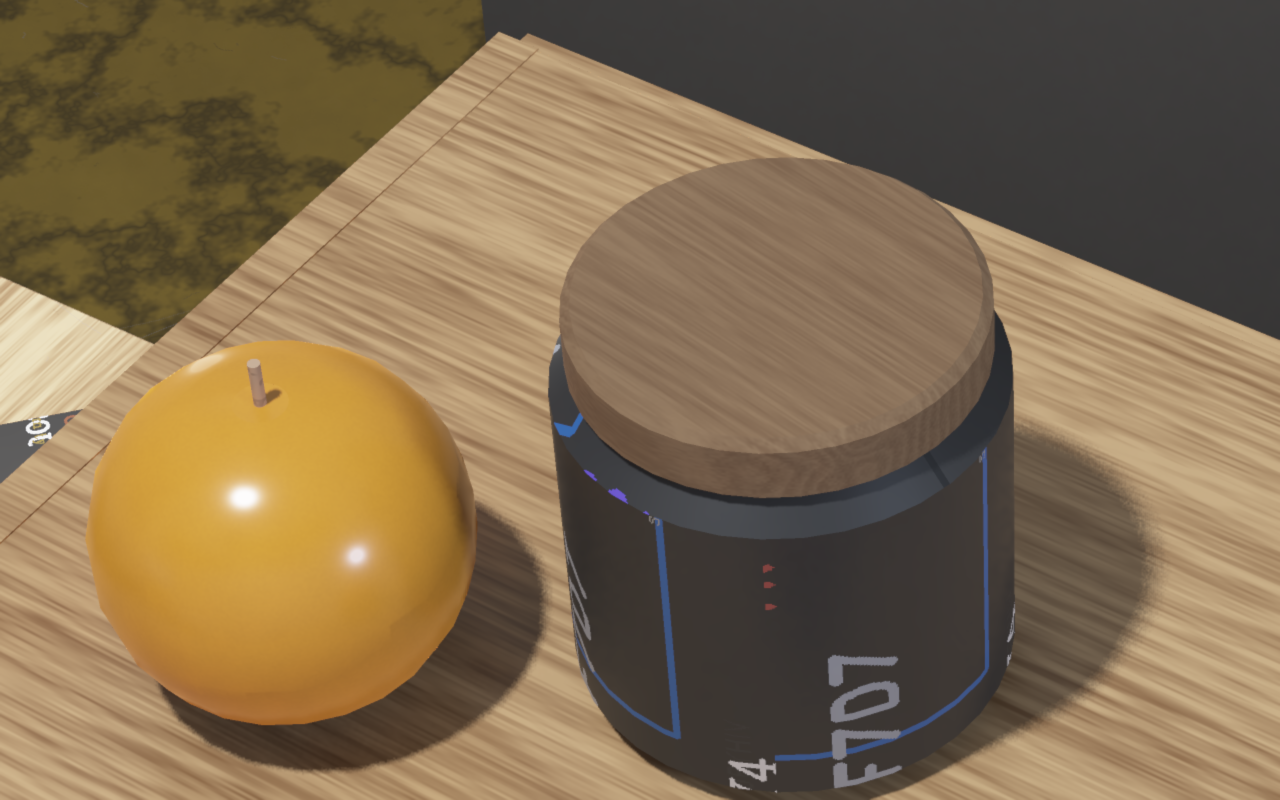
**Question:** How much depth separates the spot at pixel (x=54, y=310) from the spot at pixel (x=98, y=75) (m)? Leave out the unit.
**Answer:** 1.16

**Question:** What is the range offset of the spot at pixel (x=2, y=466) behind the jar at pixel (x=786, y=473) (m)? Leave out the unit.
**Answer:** 0.79

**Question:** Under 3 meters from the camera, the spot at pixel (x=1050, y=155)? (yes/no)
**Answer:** Yes.

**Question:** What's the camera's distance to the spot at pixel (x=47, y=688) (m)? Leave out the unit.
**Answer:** 0.85

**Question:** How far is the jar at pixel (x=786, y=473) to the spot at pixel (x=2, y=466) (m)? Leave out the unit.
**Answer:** 0.83

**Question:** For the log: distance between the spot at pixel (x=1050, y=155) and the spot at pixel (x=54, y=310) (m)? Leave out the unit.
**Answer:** 0.43

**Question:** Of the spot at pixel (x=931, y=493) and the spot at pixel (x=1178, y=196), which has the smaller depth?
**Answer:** spot at pixel (x=931, y=493)

